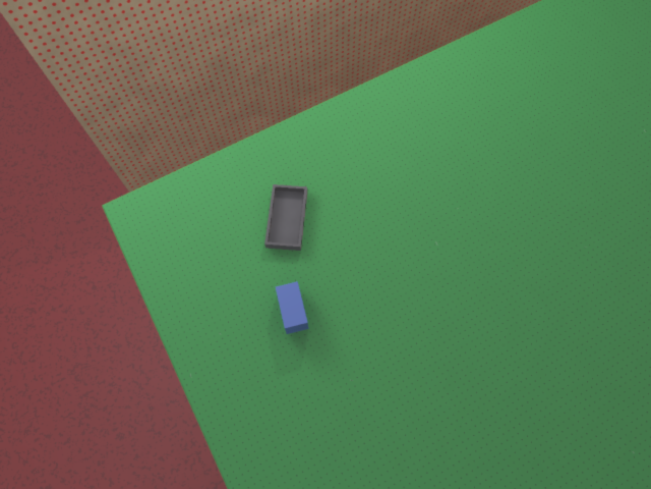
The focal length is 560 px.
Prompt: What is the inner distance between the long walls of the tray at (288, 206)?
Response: ~4.3 cm.

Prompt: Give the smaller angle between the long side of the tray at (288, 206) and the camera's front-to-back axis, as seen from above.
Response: ~7 degrees.

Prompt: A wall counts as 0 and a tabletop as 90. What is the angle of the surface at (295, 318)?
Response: ~90 degrees.

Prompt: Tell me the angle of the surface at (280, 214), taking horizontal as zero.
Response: ~0 degrees.

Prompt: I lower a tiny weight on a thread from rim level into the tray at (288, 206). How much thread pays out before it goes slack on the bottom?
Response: ~1.1 cm.

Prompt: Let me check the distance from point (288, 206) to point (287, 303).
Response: ~15.8 cm.

